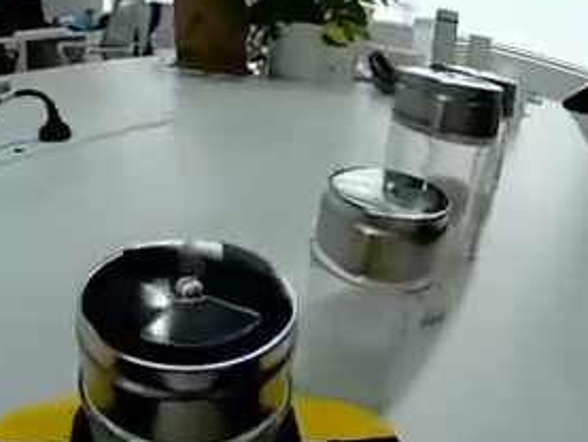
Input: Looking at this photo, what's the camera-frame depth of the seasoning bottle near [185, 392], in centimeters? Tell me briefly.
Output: Close to 6.6 cm.
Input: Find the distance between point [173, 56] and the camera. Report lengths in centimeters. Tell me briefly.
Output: Maybe 103.0 cm.
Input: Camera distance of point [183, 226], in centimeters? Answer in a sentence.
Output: The depth is 28.8 cm.
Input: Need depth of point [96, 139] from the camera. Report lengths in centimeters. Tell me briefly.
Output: Approximately 43.5 cm.
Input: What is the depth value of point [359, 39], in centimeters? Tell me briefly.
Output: About 96.6 cm.
